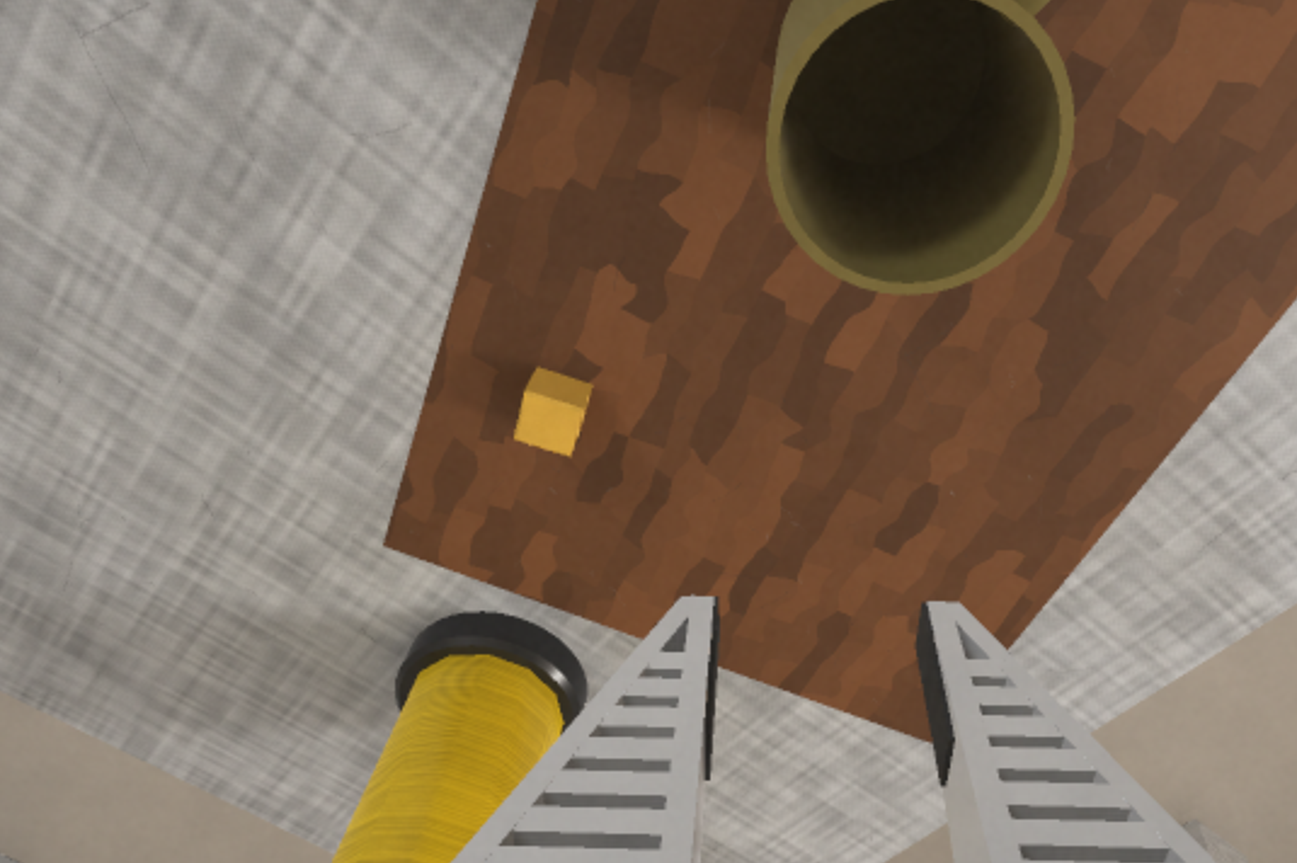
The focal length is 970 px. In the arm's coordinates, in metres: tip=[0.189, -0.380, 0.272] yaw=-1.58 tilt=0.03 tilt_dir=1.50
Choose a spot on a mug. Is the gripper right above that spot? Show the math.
Mug: at (920, 110)
Spot straight below the gripper: (810, 190)
Gap right in the image ≈ 0.035 m
Gap up in the image ≈ 0.027 m
Image right, in the arm's axes = (cos(yaw), sin(yaw)) = (cos(-1.58), sin(-1.58)) = (-0.009, -1.000)
Image up, in the arm's axes = (-sin(yaw), cos(yaw)) = (1.000, -0.009)
Move = gap right · image right + gap up · image up = 0.035 · (-0.009, -1.000) + 0.027 · (1.000, -0.009) = (0.027, -0.035) m
Goal = tip + move = (0.189, -0.380) + (0.027, -0.035) = (0.216, -0.415) m
Length of the move = √(0.027² + (-0.035)²) = 0.044 m
Lined up (within 0.02 m)? 0.044 ≥ 0.02, so no
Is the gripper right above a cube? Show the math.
Cube: at (553, 410)
Spot straight below the gripper: (810, 190)
Gap right in the image ≈ -0.093 m
Gap up in the image ≈ -0.078 m
Image right, in the arm's axes = (cos(yaw), sin(yaw)) = (cos(-1.58), sin(-1.58)) = (-0.009, -1.000)
Image up, in the arm's axes = (-sin(yaw), cos(yaw)) = (1.000, -0.009)
Move = gap right · image right + gap up · image up = -0.093 · (-0.009, -1.000) + (-0.078) · (1.000, -0.009) = (-0.077, 0.094) m
Goal = tip + move = (0.189, -0.380) + (-0.077, 0.094) = (0.112, -0.286) m
Length of the move = √((-0.077)² + 0.094²) = 0.122 m
Lined up (within 0.02 m)? 0.122 ≥ 0.02, so no
